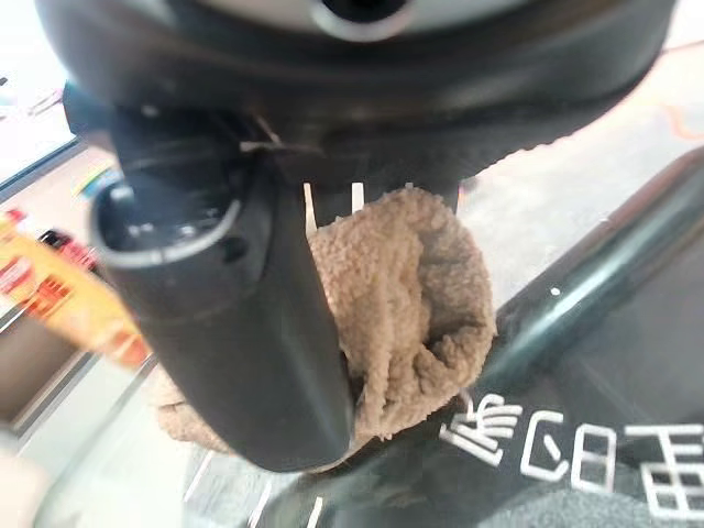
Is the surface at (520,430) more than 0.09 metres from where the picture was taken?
Yes
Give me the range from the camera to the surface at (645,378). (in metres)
0.111 metres
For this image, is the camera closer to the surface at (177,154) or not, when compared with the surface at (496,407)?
Yes
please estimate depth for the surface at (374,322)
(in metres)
0.076 metres
